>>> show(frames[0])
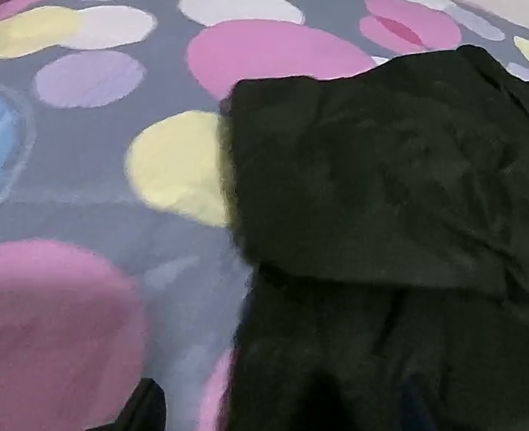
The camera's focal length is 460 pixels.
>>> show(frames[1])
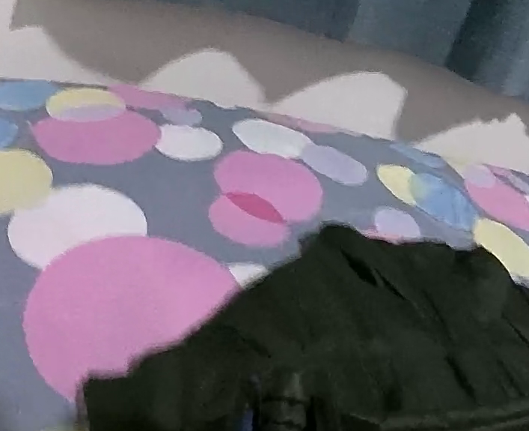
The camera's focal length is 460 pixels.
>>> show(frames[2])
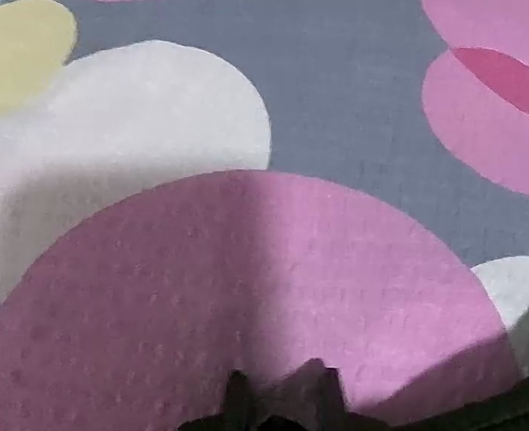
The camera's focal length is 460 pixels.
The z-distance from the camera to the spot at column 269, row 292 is 0.123 meters.
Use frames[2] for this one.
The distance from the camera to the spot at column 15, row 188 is 0.144 meters.
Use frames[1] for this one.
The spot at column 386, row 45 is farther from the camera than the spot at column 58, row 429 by 0.448 meters.
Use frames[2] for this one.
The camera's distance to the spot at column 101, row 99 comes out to 0.166 meters.
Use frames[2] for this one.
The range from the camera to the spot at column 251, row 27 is 0.189 meters.
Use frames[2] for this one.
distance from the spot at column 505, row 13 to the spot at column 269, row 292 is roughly 0.197 meters
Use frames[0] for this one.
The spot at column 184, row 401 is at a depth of 0.147 meters.
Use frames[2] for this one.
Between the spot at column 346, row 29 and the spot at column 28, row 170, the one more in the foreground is the spot at column 28, row 170.
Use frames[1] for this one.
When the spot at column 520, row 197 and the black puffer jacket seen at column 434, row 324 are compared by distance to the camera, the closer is the black puffer jacket seen at column 434, row 324.
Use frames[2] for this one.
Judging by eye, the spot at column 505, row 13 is 0.204 meters from the camera.
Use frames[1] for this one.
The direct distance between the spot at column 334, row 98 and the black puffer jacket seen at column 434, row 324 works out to 0.520 meters.
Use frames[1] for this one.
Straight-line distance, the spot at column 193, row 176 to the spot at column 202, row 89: 0.307 meters.
